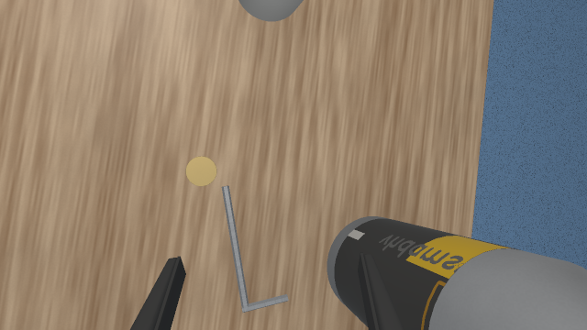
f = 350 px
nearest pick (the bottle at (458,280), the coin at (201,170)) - the bottle
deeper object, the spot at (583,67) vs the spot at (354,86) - the spot at (583,67)
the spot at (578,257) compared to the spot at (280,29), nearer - the spot at (280,29)
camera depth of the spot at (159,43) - 224 mm
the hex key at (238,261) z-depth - 228 mm
